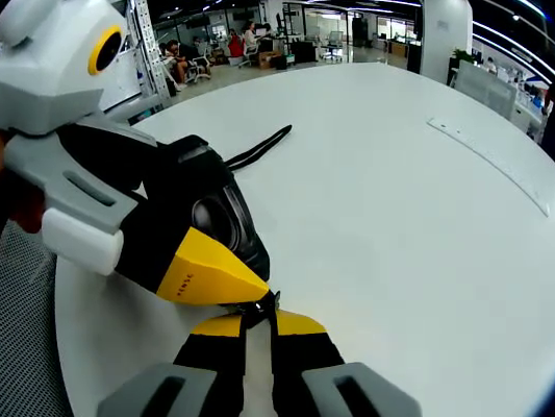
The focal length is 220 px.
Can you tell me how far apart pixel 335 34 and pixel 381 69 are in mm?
5450

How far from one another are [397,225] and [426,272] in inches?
1.83

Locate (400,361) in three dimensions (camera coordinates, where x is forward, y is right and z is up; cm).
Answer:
(9.2, 7.5, -8.9)

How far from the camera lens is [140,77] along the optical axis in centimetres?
80.2

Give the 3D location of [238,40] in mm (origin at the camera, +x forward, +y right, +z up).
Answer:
(3790, -762, 3728)

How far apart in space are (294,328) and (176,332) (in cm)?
8.1

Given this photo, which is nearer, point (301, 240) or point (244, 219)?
point (244, 219)

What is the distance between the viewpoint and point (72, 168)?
0.06 meters

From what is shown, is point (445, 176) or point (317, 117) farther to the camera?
point (317, 117)

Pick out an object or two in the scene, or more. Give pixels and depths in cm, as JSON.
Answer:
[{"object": "blade", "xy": [258, 310], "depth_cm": 11.5}]

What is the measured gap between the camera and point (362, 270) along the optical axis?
0.14 meters

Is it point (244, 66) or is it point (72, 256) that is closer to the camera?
point (72, 256)

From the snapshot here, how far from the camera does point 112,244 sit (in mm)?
62

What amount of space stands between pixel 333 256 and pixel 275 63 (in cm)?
461.6

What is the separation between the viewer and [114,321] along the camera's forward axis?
4.49 inches

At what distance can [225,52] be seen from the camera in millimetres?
4369

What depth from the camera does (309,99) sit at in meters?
0.37

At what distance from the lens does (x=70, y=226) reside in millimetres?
51
